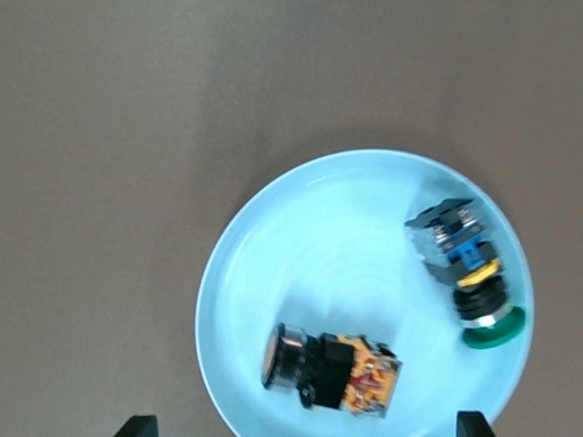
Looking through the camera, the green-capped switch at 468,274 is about 251 millimeters away.
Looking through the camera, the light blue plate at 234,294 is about 273 millimeters away.
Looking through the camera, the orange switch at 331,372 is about 254 millimeters away.
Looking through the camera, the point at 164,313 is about 278 millimeters away.
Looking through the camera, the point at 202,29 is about 271 millimeters away.
